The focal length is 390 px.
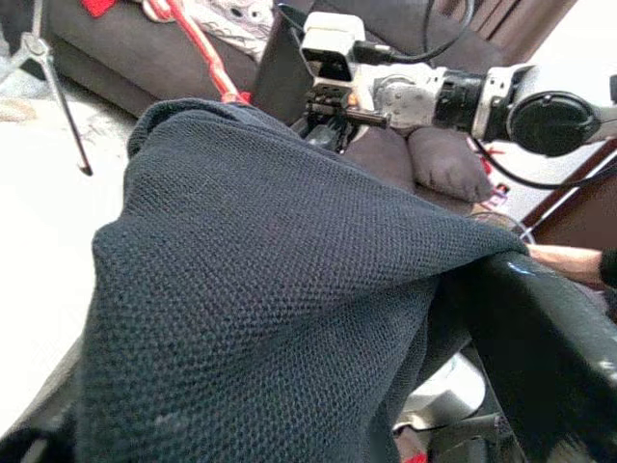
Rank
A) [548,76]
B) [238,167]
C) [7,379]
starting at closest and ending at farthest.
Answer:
1. [238,167]
2. [548,76]
3. [7,379]

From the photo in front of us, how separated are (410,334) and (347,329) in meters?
0.016

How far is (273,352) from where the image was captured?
5.8 cm

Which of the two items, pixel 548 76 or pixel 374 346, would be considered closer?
pixel 374 346

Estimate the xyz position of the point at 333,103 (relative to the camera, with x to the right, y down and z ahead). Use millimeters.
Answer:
(20, -122, 368)

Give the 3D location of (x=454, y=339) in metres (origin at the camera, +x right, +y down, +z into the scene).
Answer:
(0.034, 0.025, 0.094)

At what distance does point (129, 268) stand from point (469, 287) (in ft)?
0.229

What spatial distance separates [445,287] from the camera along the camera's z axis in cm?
9.2

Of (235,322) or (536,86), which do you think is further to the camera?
(536,86)

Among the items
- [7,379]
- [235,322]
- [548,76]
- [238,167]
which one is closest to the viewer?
[235,322]

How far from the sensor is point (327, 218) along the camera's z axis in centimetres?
6.9

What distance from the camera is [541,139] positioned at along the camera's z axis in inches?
13.76

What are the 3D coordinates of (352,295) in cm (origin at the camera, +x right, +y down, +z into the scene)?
(0.6, 1.0, 6.3)

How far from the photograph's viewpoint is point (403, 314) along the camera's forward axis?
0.075 metres

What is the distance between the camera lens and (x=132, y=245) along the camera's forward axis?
0.056m

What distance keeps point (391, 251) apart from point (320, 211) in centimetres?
1.4

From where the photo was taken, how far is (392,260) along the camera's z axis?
6.7 centimetres

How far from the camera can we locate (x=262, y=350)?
0.056 m

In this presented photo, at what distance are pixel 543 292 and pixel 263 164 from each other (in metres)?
0.056

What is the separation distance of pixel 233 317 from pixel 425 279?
0.043 meters

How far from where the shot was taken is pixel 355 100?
0.378m
